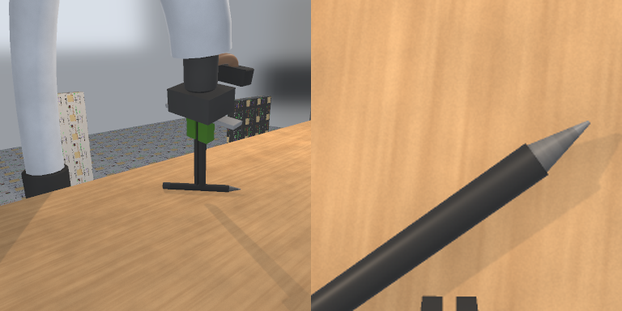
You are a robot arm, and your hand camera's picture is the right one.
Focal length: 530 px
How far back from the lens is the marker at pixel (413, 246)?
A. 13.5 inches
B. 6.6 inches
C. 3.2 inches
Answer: B. 6.6 inches
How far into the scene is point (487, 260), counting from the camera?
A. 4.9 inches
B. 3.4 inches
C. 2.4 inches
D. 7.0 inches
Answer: D. 7.0 inches
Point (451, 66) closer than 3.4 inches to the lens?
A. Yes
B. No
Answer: B. No
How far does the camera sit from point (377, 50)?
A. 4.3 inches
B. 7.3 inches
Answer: B. 7.3 inches
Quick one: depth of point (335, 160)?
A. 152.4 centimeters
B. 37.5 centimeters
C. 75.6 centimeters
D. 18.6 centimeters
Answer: D. 18.6 centimeters
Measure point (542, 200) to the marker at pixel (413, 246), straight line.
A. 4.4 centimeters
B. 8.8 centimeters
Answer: A. 4.4 centimeters
